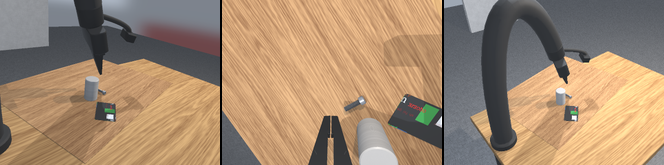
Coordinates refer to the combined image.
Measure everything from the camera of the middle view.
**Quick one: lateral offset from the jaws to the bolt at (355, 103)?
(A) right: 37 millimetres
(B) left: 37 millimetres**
A

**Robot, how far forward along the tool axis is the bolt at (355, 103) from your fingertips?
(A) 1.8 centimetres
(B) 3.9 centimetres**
B

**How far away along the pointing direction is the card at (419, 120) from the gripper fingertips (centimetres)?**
2.5 centimetres

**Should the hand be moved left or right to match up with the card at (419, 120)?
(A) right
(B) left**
A

